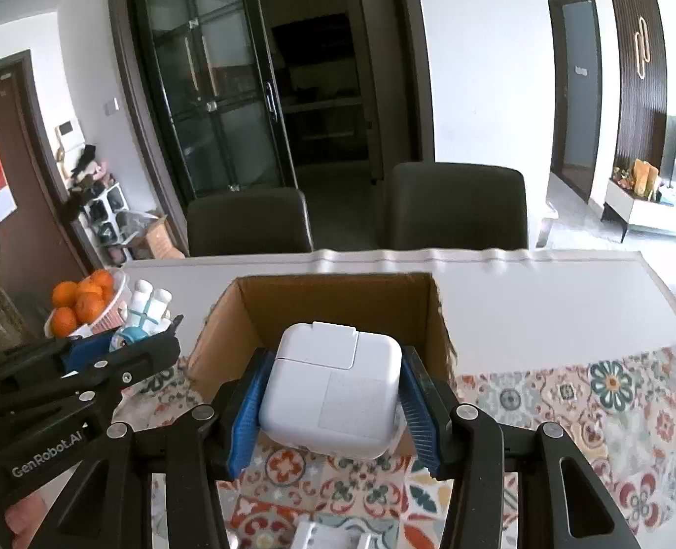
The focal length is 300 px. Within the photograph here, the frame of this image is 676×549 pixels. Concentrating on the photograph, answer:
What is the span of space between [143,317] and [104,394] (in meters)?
0.06

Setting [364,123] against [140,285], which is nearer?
[140,285]

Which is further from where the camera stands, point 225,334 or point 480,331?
point 480,331

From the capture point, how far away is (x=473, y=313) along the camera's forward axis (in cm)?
45.7

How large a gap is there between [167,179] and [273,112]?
0.81 m

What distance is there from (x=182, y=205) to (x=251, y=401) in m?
1.98

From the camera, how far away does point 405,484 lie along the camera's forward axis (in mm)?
270

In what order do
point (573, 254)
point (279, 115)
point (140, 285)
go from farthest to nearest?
point (279, 115) > point (573, 254) > point (140, 285)

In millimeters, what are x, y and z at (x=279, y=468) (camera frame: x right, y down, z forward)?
(-68, 230, 303)

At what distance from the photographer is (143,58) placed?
112.9 cm

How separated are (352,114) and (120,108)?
2.24m

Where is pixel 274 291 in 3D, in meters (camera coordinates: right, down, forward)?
(-0.074, 0.020, 0.349)

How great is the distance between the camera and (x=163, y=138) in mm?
1461

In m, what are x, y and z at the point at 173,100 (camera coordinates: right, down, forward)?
(-0.921, -0.981, 1.321)

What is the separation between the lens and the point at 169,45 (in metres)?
1.10

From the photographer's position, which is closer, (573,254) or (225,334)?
(225,334)

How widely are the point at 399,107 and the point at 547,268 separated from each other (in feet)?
3.85

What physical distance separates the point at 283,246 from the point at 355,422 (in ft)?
2.10

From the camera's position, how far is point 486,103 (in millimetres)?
1058

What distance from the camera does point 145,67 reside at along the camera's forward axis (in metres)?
1.17

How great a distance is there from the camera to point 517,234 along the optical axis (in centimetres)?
68.0

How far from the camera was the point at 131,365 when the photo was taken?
109mm

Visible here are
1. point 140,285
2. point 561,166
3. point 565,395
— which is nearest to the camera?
point 140,285
